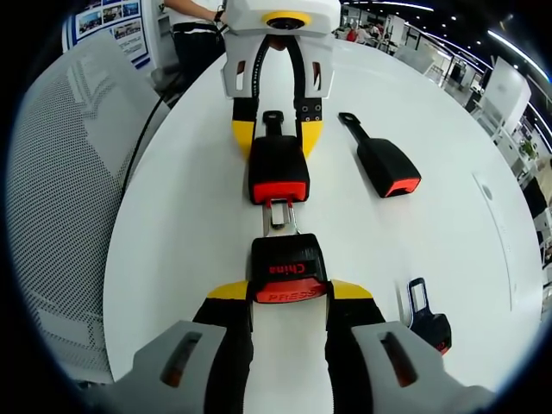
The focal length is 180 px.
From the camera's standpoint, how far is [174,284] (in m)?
0.123

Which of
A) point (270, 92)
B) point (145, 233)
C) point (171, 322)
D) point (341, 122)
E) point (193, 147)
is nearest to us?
point (171, 322)

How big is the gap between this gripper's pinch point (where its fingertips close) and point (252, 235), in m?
0.052

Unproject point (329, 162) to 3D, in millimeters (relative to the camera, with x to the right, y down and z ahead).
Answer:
(54, -49, 195)

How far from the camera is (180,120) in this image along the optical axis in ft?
0.807

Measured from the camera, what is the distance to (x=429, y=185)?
186 millimetres

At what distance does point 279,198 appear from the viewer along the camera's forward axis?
15.5cm

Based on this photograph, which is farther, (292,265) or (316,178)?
(316,178)

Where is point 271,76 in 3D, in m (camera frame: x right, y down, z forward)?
(-0.022, -0.297, 0.342)

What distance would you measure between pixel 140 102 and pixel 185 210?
8.90 inches

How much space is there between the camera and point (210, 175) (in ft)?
0.598

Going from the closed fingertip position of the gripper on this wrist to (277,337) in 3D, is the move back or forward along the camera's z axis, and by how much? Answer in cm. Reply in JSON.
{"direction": "back", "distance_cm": 1.9}

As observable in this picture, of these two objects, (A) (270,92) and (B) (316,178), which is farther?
(A) (270,92)

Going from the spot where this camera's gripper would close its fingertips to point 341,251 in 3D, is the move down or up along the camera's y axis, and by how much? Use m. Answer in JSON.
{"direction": "up", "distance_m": 0.024}

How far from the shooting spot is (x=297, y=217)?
0.158 metres

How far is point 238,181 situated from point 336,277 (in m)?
0.127

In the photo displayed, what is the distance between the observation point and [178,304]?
114 mm

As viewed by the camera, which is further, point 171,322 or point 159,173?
point 159,173

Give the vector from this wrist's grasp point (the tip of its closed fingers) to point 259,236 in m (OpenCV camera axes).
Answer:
(-0.022, -0.037, 0.023)

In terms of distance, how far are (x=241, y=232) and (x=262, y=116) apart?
0.545 feet

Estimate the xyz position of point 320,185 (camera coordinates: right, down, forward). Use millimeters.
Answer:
(39, -20, 177)

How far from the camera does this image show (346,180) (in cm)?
18.2

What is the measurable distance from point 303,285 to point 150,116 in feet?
1.031

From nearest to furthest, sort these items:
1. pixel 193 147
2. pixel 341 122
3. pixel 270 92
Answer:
pixel 193 147 < pixel 341 122 < pixel 270 92

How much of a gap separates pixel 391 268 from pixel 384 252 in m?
0.017

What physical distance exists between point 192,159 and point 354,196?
184mm

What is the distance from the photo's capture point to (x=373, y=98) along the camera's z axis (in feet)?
0.993
